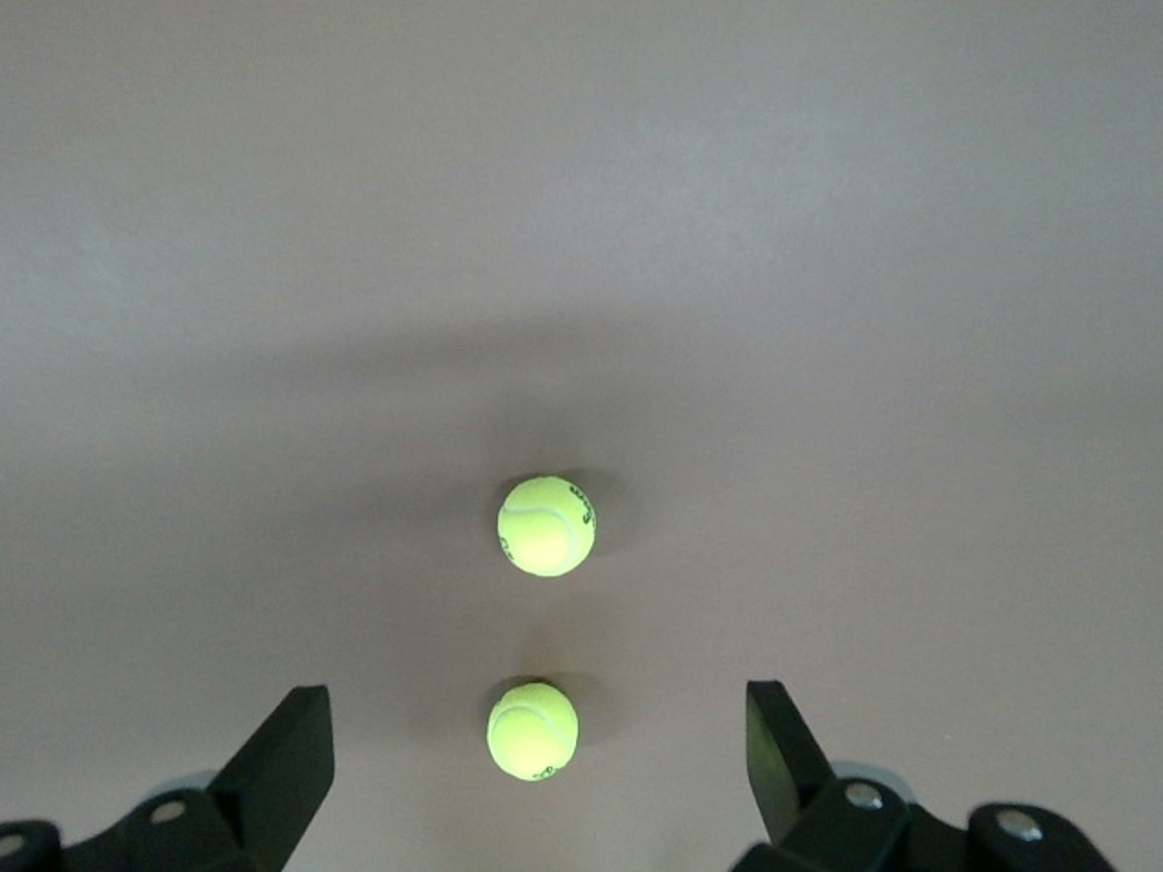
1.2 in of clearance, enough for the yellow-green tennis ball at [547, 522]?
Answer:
Nope
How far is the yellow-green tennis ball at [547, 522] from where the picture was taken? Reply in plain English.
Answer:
The distance from the camera to the yellow-green tennis ball at [547, 522] is 461 mm.
